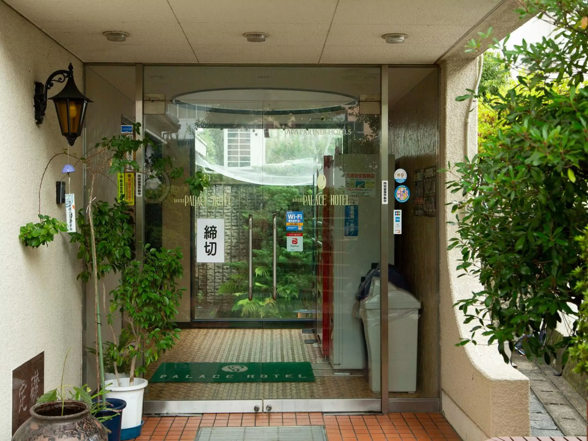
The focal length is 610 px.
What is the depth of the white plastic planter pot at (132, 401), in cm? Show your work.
Edges: (125, 377), (125, 428)
Physical size: about 36.3 cm
Apparent size = 428 - 377 = 51 px
Depth = focal length * physical size / apparent size = 610 * 36.3 / 51 = 434.2 cm
